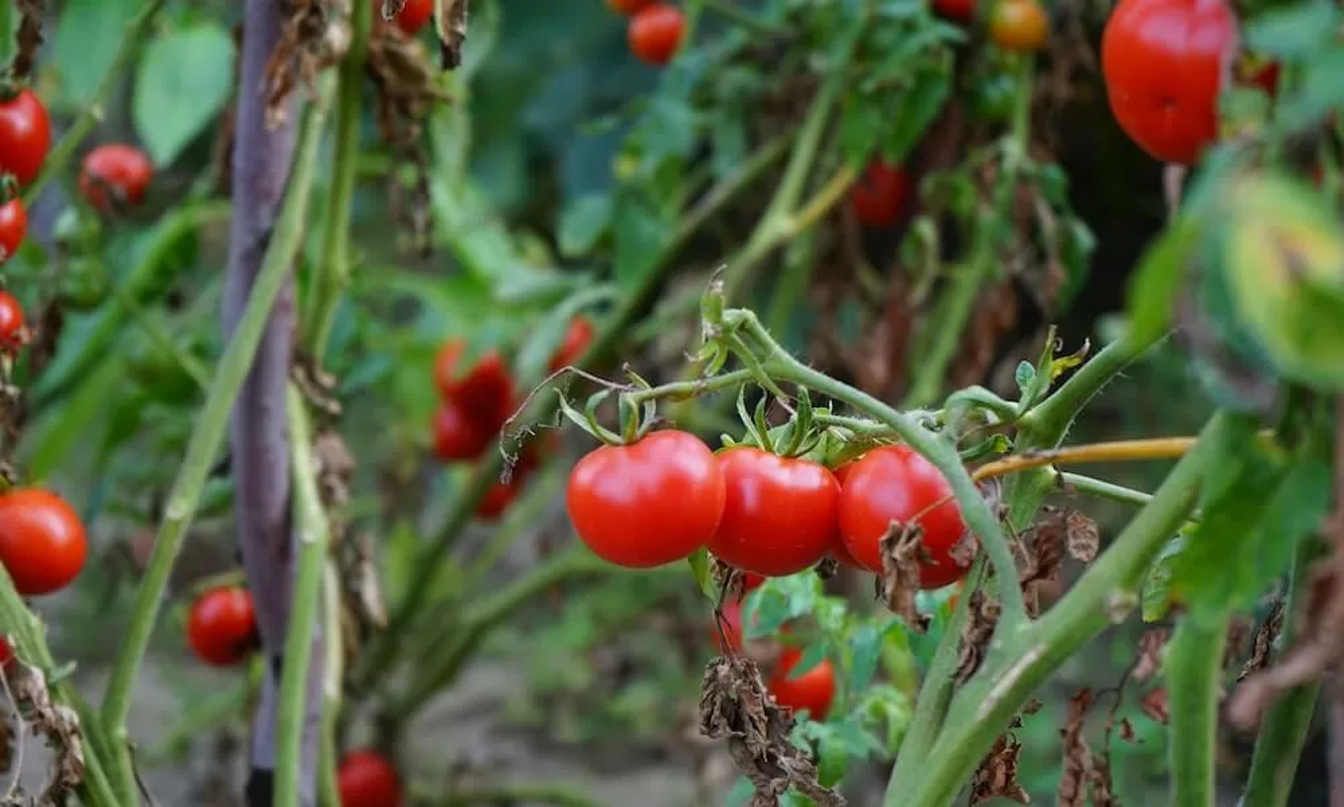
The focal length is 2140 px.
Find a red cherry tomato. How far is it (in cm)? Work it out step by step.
Location: (647, 499)
Opposite edges: (570, 518), (722, 482)
Apparent span = sqrt((722 - 570)^2 + (518 - 482)^2) = 156 px
Physical span: about 4.3 cm
Depth = focal length * physical span / apparent span = 2140 * 4.3 / 156 = 59.0 cm
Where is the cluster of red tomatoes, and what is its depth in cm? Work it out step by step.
Location: (760, 507)
Opposite edges: (566, 495), (961, 519)
Apparent span = sqrt((961 - 566)^2 + (519 - 495)^2) = 396 px
Physical span: about 11.1 cm
Depth = focal length * physical span / apparent span = 2140 * 11.1 / 396 = 60.0 cm
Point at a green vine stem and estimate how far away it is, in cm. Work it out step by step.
Location: (210, 429)
Opposite edges: (118, 784), (328, 90)
Apparent span = sqrt((328 - 118)^2 + (784 - 90)^2) = 725 px
Physical span: about 26.8 cm
Depth = focal length * physical span / apparent span = 2140 * 26.8 / 725 = 79.1 cm
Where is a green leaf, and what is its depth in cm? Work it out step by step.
Location: (182, 88)
Opposite edges: (149, 155), (213, 24)
Apparent span = sqrt((213 - 149)^2 + (155 - 24)^2) = 146 px
Physical span: about 7.5 cm
Depth = focal length * physical span / apparent span = 2140 * 7.5 / 146 = 109.9 cm
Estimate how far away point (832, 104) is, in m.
1.155
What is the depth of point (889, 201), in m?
1.209
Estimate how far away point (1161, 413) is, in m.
1.465
